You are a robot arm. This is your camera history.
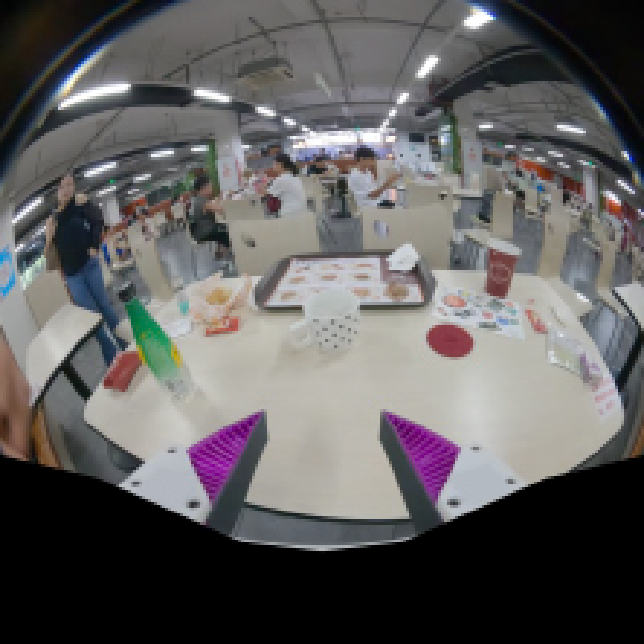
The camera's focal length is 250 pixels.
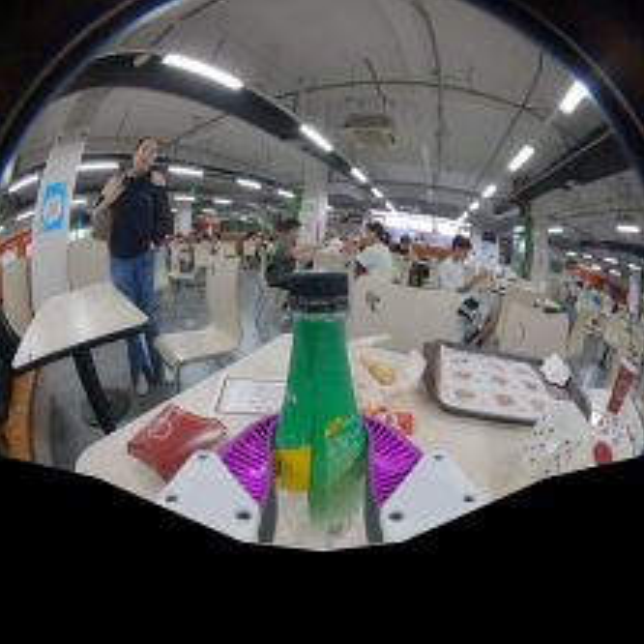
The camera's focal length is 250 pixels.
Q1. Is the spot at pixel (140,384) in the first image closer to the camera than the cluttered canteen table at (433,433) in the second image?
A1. No

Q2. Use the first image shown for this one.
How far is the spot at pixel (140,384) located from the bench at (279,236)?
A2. 27.3 inches

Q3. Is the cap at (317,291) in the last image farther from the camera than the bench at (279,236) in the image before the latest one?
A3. No

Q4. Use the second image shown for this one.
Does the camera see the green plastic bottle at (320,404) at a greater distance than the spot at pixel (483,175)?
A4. No

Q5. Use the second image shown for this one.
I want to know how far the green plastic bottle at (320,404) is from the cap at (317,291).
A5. 1.8 inches

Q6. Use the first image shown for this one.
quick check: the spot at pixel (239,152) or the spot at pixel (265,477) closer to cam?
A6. The spot at pixel (265,477)

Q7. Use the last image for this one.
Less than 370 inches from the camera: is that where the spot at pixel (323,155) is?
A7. Yes

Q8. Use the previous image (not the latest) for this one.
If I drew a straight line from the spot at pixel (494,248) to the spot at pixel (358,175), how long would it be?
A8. 84.4 inches

